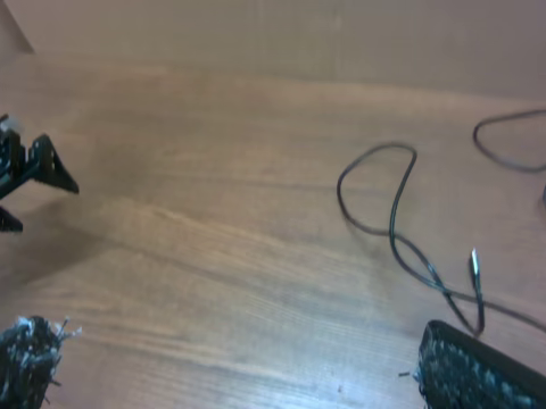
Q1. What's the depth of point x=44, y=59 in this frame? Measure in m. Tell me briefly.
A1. Point x=44, y=59 sits about 0.91 meters away.

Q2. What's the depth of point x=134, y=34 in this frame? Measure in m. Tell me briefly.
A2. Point x=134, y=34 sits about 0.80 meters away.

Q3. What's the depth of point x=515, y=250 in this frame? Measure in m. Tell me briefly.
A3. Point x=515, y=250 sits about 0.47 meters away.

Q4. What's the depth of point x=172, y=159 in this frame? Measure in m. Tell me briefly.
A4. Point x=172, y=159 sits about 0.63 meters away.

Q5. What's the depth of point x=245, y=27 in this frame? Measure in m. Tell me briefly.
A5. Point x=245, y=27 sits about 0.70 meters away.

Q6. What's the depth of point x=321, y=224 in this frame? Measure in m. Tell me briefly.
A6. Point x=321, y=224 sits about 0.52 meters away.

